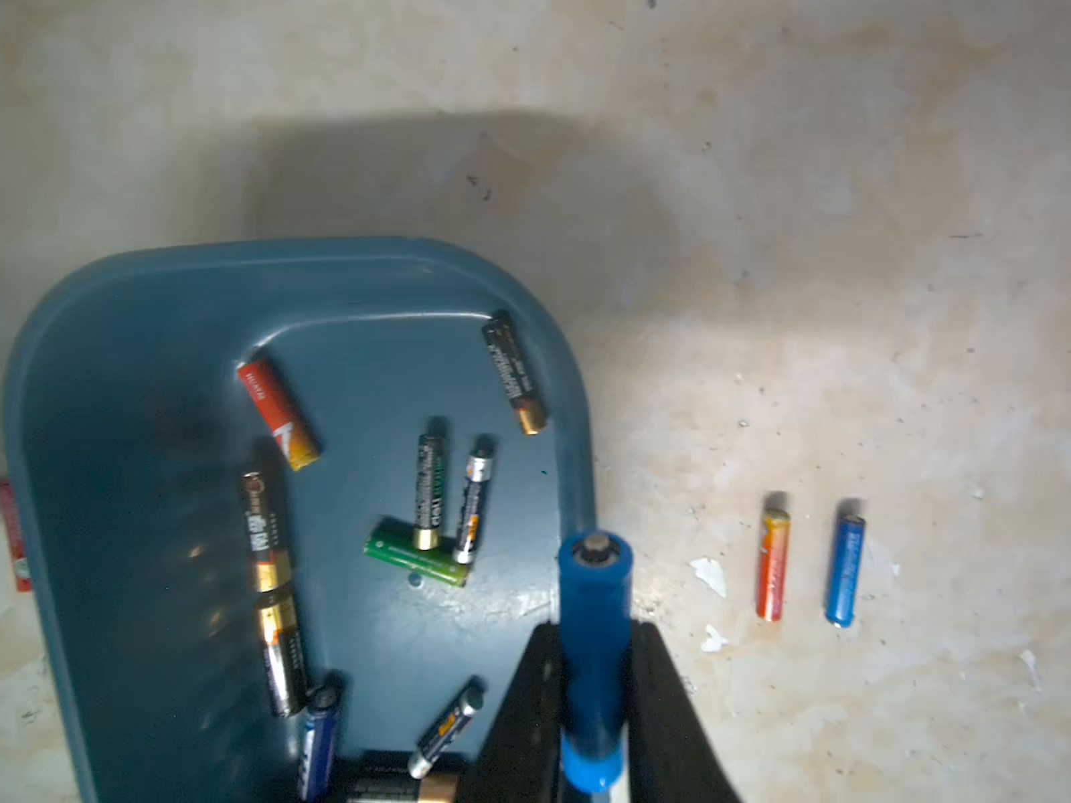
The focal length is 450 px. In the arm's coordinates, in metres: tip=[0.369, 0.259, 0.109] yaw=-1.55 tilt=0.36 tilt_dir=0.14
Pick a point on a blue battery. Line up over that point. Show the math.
Blue battery: at (594, 577)
Going straight down, the gripper lands at: (576, 652)
Gap right in the picture ≈ 0.003 m
Gap up in the picture ≈ 0.023 m
Picture right, in the arm's axes = (cos(yaw), sin(yaw)) = (cos(-1.55), sin(-1.55)) = (0.021, -1.000)
Picture up, in the arm's axes = (-sin(yaw), cos(yaw)) = (1.000, 0.021)
Move = gap right · picture right + gap up · picture up = 0.003 · (0.021, -1.000) + 0.023 · (1.000, 0.021) = (0.023, -0.003) m
New position = tip + move = (0.369, 0.259) + (0.023, -0.003) = (0.392, 0.256) m
Length of the move = √(0.023² + (-0.003)²) = 0.023 m
Lined up to begin with (within 0.02 m)? 0.023 ≥ 0.02, so no
